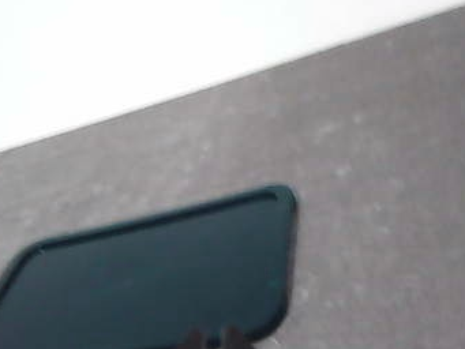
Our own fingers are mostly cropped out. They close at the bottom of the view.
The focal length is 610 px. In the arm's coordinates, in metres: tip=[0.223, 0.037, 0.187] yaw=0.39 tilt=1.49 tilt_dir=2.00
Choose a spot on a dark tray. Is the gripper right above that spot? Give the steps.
Dark tray: pixel (131, 282)
Where the gripper would land: below the image
Offset right in the image ≈ -0.129 m
Offset up in the image ≈ 0.292 m
Image right, in the arm's axes = (cos(yaw), sin(yaw)) = (cos(0.39), sin(0.39)) = (0.925, 0.380)
Image up, in the arm's axes = (-sin(yaw), cos(yaw)) = (-0.380, 0.925)
Move = offset right × image right + offset up × image up = -0.129 × (0.925, 0.380) + 0.292 × (-0.380, 0.925) = (-0.230, 0.221) m
New position = tip + move = (0.223, 0.037) + (-0.230, 0.221) = (-0.007, 0.258) m
Length of the move = √((-0.230)² + 0.221²) = 0.319 m
Lined up (within 0.02 m)? 0.319 ≥ 0.02, so no
